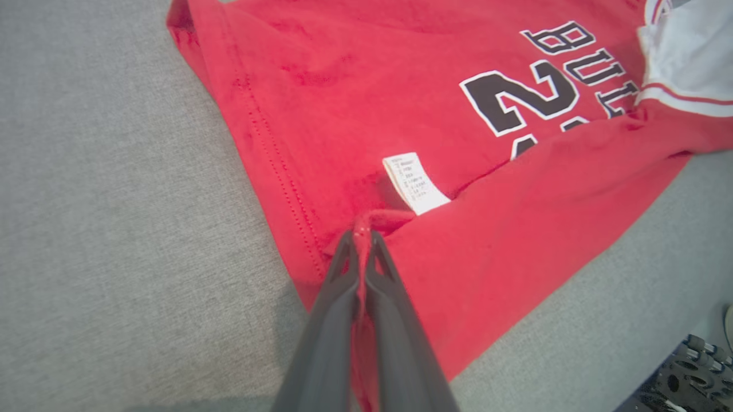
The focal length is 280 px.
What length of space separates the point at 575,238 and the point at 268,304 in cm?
17.3

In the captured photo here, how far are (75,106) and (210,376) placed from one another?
0.15 metres

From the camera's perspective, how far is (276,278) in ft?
0.41

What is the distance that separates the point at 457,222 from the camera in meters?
0.12

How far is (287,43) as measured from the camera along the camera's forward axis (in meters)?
0.15

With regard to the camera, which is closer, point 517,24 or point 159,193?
point 159,193

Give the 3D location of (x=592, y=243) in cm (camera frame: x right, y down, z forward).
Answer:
(13.8, 1.6, 16.6)

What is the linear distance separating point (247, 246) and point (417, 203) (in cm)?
8.0

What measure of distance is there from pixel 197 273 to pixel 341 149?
88mm

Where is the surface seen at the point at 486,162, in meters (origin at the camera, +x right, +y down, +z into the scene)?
(0.068, -0.031, 0.158)

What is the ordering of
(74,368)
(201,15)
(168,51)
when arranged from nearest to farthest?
(74,368), (201,15), (168,51)

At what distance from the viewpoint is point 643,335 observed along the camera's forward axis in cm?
16.6

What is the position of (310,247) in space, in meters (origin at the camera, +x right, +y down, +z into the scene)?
(-0.024, 0.014, 0.123)

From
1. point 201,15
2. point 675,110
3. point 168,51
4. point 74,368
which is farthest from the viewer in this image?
point 675,110

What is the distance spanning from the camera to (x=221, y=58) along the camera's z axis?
5.03 inches

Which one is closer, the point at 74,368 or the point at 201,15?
the point at 74,368

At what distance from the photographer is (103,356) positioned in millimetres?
107

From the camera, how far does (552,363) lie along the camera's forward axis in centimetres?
14.8

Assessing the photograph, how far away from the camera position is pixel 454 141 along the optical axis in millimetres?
159

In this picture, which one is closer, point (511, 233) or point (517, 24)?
point (511, 233)

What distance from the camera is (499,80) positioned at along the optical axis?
17.8 cm

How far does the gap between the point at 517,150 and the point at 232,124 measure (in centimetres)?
15.5

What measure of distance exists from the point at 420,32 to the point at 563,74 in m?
0.10
